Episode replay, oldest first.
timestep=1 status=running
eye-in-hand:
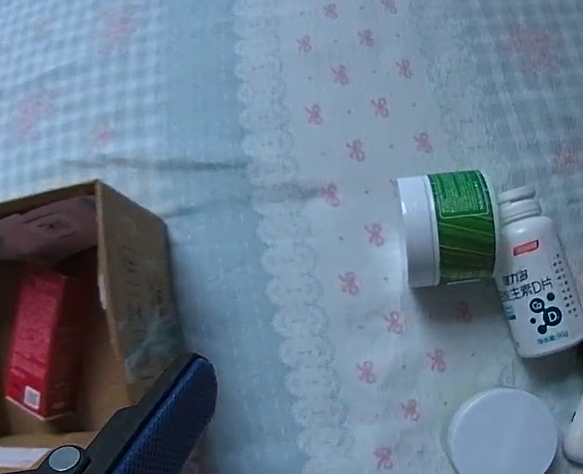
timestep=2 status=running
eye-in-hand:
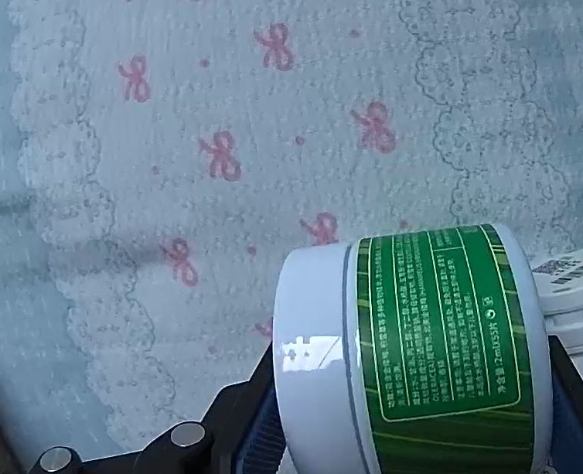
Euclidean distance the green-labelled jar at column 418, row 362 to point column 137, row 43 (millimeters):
127
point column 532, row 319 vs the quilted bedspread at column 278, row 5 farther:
quilted bedspread at column 278, row 5
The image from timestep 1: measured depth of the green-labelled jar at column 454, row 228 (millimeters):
240
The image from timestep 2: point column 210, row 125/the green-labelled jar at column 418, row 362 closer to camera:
green-labelled jar at column 418, row 362
